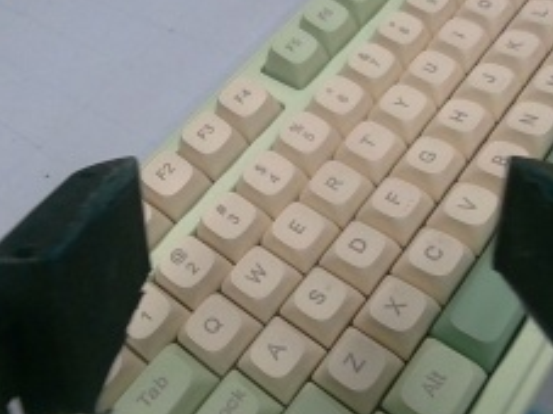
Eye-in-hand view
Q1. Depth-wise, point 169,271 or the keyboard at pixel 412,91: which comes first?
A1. Point 169,271

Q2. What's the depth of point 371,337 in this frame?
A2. 13.9 centimetres

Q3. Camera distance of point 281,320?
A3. 14.4 centimetres

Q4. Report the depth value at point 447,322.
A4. 13.6 centimetres

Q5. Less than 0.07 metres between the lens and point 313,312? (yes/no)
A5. No

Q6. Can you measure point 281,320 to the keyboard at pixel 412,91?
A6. 8.9 centimetres

